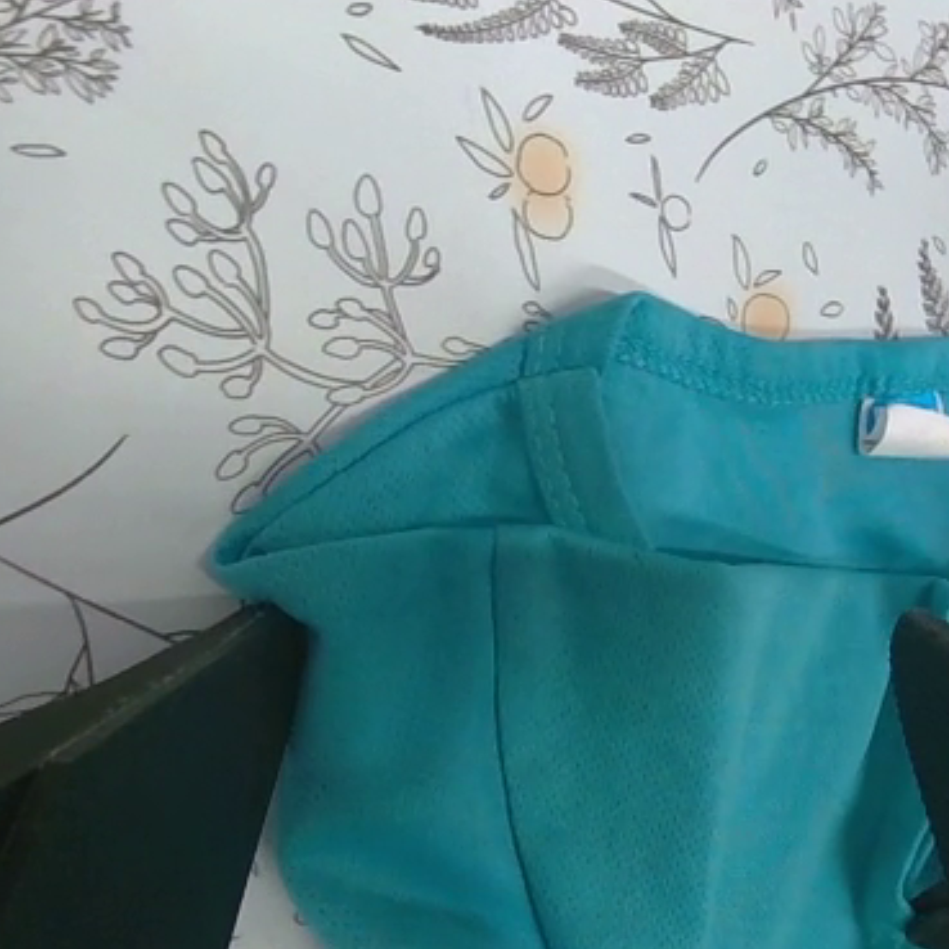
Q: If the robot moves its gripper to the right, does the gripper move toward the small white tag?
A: yes
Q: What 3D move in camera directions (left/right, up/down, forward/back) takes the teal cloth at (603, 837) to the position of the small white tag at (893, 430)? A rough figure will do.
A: right 0.06 meters, up 0.07 meters, forward 0.05 meters
